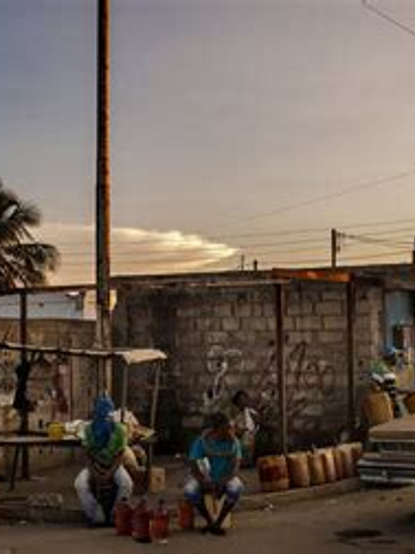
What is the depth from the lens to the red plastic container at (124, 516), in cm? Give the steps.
Edges: (125, 500), (123, 536)
Real span parallel to the image plane ≈ 37.2 cm
Apparent span = √((125 - 123)² + (536 - 500)²) = 36 px
Focal length ≈ 1030 px
Distance from the camera = focal length · real span / apparent span = 1030 · 37.2 / 36 = 1064.3 cm
